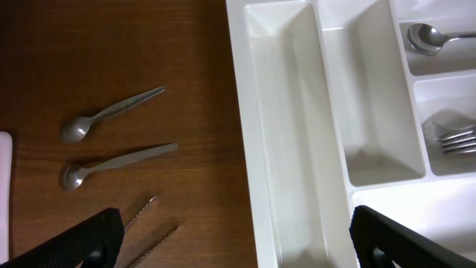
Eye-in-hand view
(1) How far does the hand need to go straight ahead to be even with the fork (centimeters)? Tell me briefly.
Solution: 18 cm in the pointing direction.
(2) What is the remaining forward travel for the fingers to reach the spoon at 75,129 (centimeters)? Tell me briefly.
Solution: Looks like 17 cm.
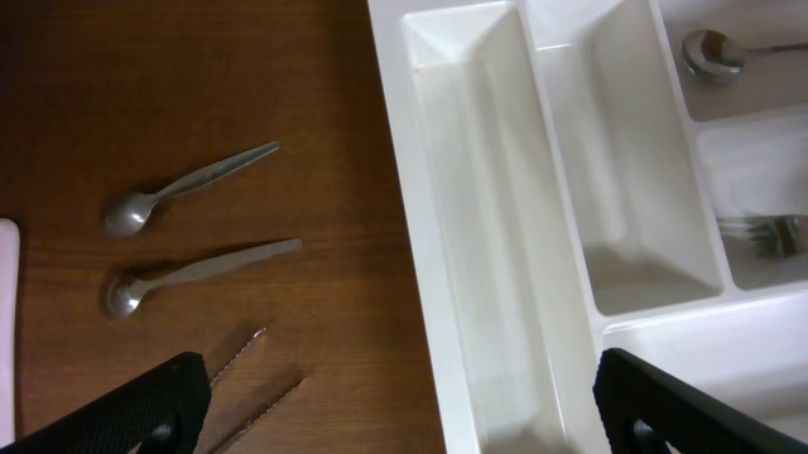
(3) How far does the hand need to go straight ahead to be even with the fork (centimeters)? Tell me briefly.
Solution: 18 cm in the pointing direction.
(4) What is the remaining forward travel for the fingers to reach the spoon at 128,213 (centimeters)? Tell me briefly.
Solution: Looks like 17 cm.
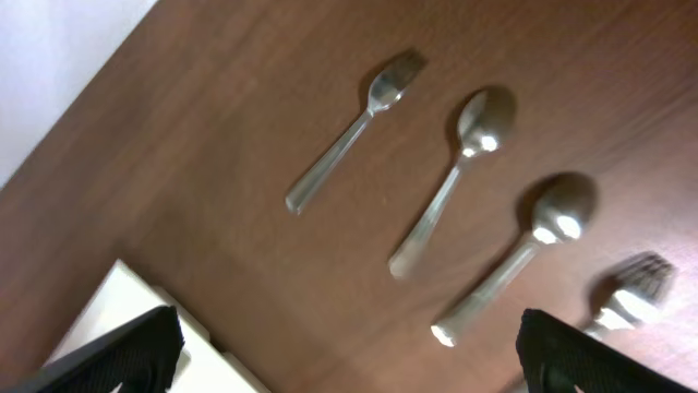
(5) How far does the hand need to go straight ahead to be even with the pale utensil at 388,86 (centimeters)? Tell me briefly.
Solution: 26 cm in the pointing direction.
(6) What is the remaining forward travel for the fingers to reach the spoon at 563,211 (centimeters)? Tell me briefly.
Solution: Looks like 19 cm.
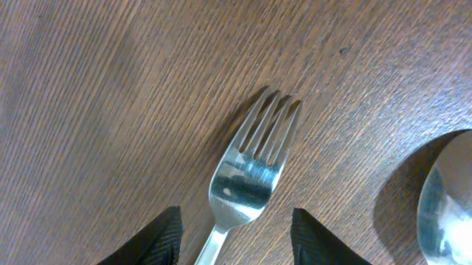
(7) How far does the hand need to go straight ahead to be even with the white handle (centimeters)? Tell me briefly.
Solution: 2 cm in the pointing direction.
